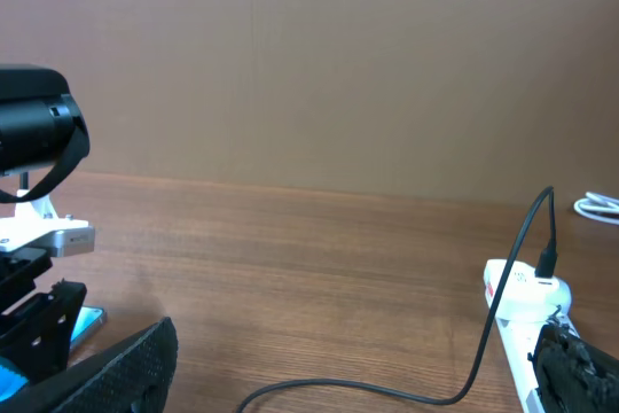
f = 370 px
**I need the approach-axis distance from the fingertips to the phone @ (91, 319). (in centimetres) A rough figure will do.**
Close to 19 cm.

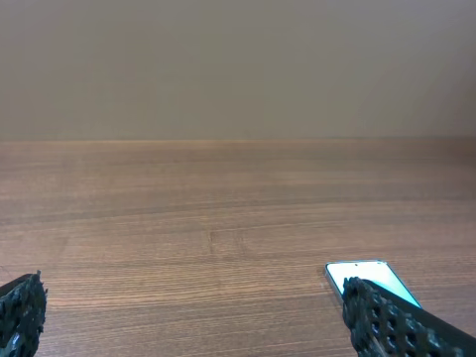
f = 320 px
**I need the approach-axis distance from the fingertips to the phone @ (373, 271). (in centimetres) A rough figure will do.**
Close to 19 cm.

